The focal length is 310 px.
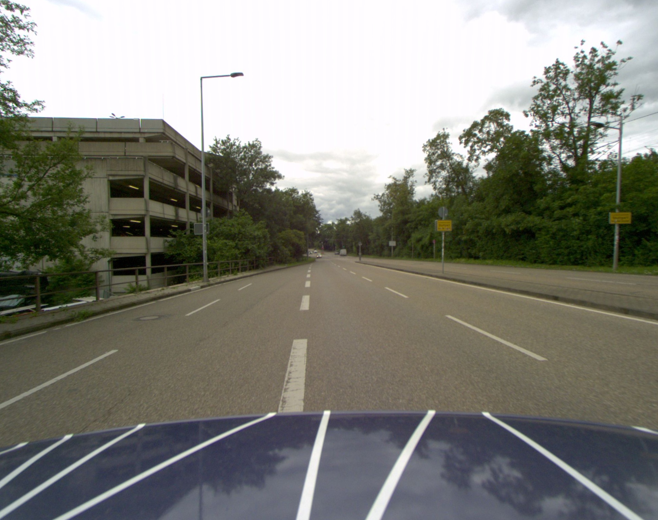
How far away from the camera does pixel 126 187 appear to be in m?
26.0

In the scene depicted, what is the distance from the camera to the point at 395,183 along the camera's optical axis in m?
59.7

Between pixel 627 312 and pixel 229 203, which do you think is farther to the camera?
pixel 229 203

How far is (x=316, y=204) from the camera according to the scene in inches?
2376

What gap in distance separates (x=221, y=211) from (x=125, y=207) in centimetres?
2540

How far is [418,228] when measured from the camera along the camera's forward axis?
4889cm

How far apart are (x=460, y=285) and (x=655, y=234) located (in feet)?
40.4

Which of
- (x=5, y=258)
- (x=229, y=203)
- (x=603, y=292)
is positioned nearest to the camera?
(x=5, y=258)

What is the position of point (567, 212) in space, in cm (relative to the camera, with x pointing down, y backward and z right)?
(-302, -1974, 1521)

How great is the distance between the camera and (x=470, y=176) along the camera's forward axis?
37.7 m

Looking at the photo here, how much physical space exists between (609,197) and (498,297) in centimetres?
1284

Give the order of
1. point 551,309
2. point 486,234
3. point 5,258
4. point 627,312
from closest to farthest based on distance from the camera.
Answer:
point 627,312, point 551,309, point 5,258, point 486,234

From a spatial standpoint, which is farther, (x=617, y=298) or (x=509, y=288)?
(x=509, y=288)

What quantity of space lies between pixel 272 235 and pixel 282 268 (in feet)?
18.7

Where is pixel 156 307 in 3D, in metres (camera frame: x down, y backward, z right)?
(1.64, -10.63, -5.93)

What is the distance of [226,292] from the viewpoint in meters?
14.5

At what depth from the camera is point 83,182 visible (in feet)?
30.8

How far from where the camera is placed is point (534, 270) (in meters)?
20.1

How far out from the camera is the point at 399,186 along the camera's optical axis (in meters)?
59.6

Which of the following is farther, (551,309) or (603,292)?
(603,292)

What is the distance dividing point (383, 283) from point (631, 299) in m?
8.63

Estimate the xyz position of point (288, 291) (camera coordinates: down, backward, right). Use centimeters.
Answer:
(140, -1404, -186)

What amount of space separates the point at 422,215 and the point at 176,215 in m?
36.4
